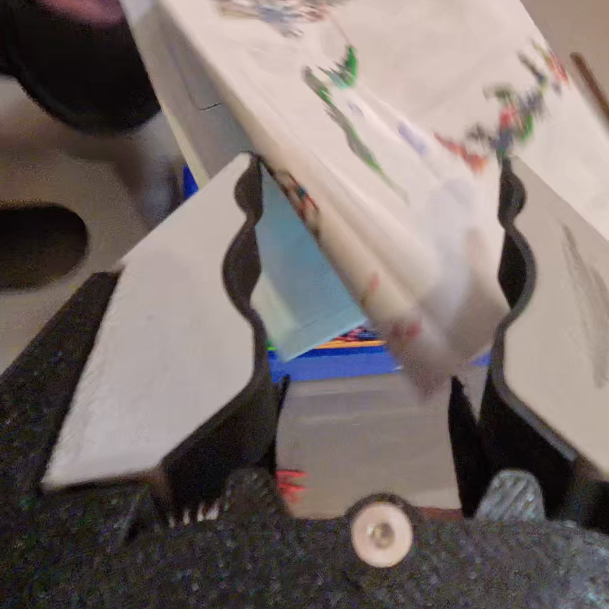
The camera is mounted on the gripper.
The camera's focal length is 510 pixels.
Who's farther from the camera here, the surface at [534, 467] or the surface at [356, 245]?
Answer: the surface at [356, 245]
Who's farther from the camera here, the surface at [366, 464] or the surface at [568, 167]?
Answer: the surface at [366, 464]
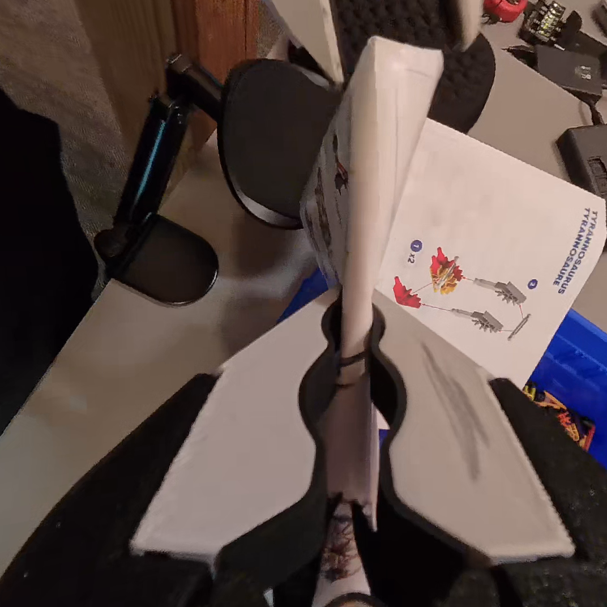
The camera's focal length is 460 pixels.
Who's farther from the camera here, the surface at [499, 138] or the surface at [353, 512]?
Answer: the surface at [499, 138]
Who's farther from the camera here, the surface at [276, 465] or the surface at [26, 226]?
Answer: the surface at [26, 226]
